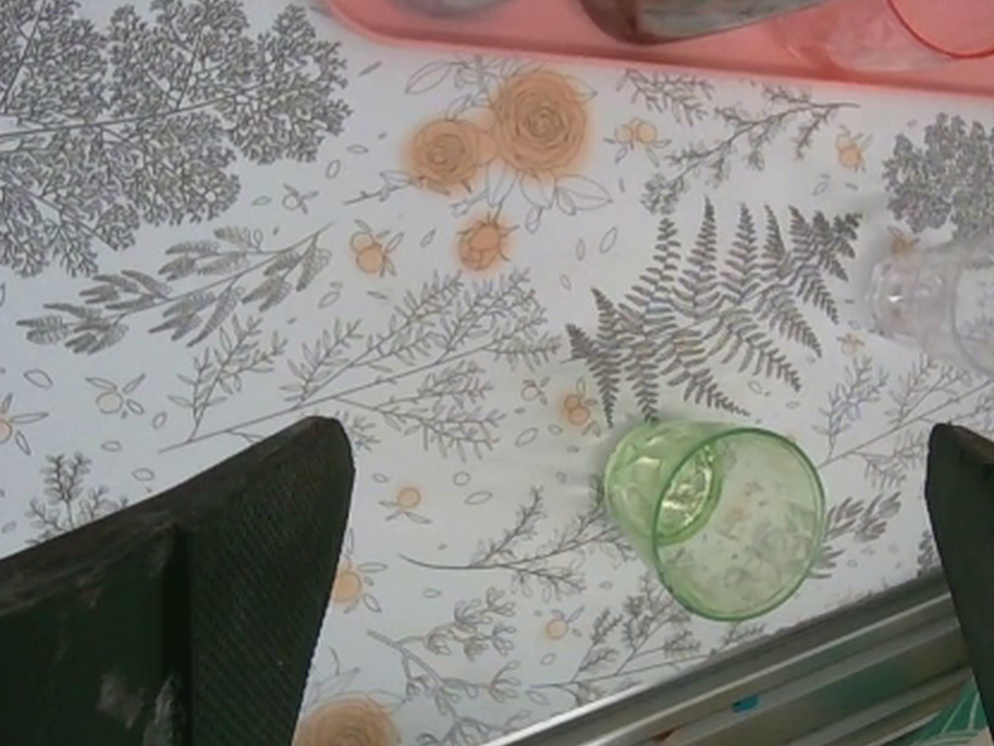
Query: What's the distance between the gripper's fingertips and the metal rail near (780,728)?
Result: 36.4 centimeters
